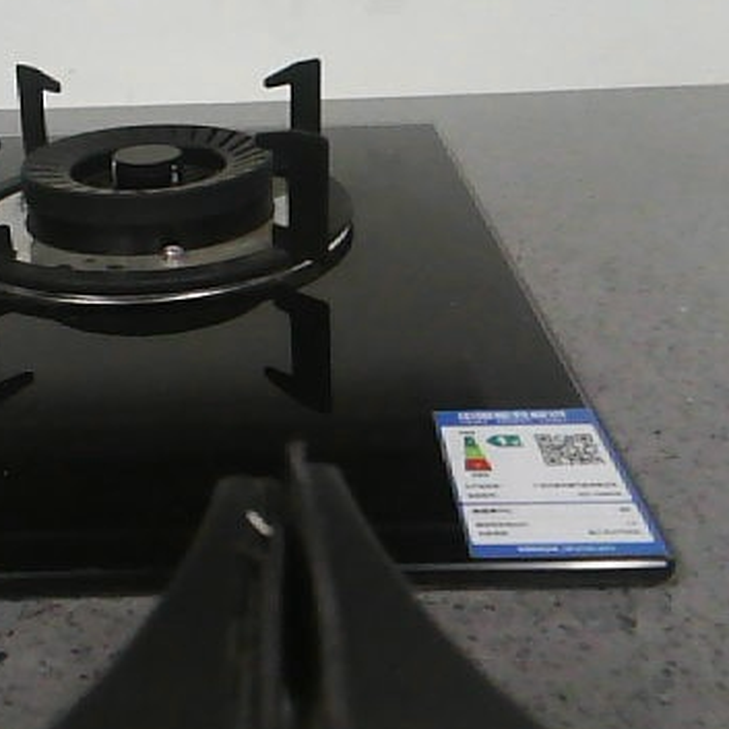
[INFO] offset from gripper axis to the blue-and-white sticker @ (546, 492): Right by 68 mm, down by 72 mm.
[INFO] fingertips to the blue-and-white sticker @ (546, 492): 159 mm.
